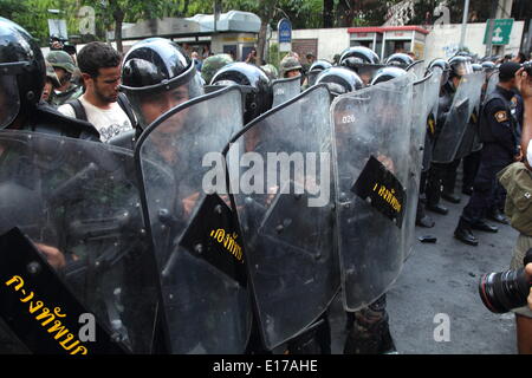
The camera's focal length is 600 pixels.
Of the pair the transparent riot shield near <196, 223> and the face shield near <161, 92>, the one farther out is the face shield.
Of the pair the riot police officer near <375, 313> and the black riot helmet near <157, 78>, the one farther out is the riot police officer.
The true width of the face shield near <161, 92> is 285mm.
